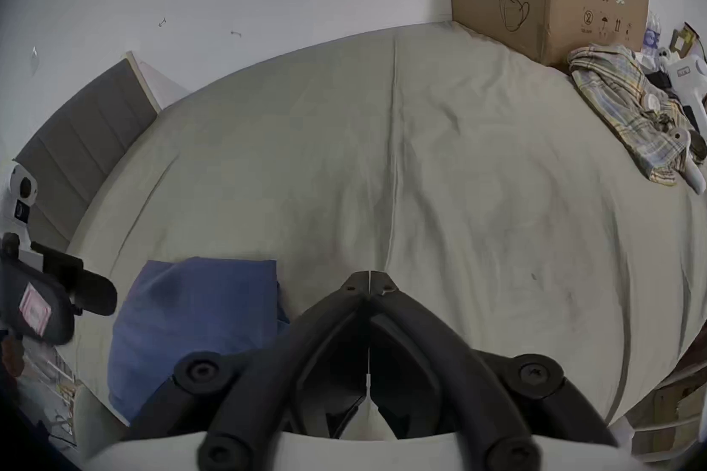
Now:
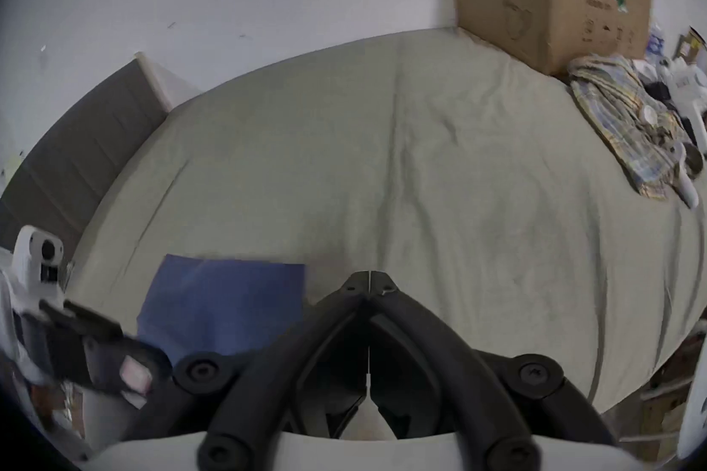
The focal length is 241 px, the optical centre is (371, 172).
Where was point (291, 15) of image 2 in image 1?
[283, 11]
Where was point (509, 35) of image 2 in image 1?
[506, 28]
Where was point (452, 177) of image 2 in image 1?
[456, 166]
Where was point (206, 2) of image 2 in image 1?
[197, 0]
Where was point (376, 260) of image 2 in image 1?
[376, 257]
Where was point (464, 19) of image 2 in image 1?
[460, 13]
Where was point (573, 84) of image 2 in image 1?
[574, 73]
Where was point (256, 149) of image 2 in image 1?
[245, 144]
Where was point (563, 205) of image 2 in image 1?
[575, 194]
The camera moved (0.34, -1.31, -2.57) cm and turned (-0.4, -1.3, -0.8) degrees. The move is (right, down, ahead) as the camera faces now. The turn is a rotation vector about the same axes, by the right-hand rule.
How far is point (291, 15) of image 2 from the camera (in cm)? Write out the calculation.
Match in image 1: (283, 11)
Lens distortion: too large to triangulate
Depth by eye ~ 82.7 cm
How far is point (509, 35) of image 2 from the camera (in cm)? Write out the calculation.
Match in image 1: (506, 28)
Lens distortion: too large to triangulate
Depth by eye ~ 56.9 cm
